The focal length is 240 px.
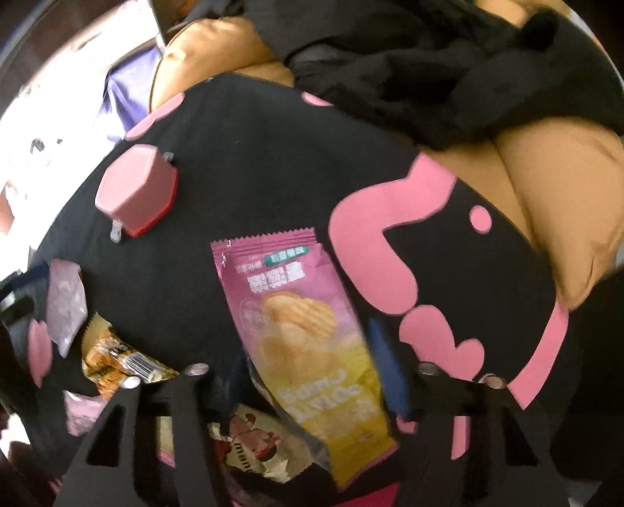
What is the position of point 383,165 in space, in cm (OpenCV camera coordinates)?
(5.0, -6.8, 15.4)

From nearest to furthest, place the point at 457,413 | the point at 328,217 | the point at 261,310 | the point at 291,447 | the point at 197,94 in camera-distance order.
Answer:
1. the point at 457,413
2. the point at 291,447
3. the point at 261,310
4. the point at 328,217
5. the point at 197,94

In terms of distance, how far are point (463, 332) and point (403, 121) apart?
0.18m

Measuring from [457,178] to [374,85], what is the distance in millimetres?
103

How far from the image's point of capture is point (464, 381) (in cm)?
6.8

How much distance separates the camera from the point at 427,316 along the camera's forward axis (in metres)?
0.13

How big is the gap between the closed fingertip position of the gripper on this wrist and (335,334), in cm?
2.3

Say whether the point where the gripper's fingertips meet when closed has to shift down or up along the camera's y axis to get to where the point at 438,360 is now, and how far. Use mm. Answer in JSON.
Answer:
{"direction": "down", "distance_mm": 20}

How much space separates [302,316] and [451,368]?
94mm

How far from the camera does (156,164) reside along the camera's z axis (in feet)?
0.44

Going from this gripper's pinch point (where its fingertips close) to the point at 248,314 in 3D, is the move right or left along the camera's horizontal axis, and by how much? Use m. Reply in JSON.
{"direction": "left", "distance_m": 0.031}

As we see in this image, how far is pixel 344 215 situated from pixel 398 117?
116 millimetres

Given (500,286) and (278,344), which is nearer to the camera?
(278,344)

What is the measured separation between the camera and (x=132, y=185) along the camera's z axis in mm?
123

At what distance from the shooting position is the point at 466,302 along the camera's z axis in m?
0.13

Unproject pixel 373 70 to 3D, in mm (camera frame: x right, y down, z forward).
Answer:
(53, -169, 156)

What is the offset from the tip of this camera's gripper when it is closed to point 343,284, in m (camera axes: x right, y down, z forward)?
(0.016, -0.024, 0.004)

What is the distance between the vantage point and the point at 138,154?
132 millimetres

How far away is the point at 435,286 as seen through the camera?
5.18 inches

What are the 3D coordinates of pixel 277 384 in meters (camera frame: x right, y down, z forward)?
(-0.016, 0.054, 0.096)

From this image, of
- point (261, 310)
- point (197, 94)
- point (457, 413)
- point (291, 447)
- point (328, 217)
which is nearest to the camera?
point (457, 413)

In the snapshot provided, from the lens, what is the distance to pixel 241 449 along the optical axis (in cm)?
7.9

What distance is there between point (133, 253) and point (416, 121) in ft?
0.88

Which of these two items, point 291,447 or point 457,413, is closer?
point 457,413

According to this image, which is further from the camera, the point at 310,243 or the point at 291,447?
the point at 310,243

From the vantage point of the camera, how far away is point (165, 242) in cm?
14.4

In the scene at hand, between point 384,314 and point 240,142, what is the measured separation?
16.3 cm
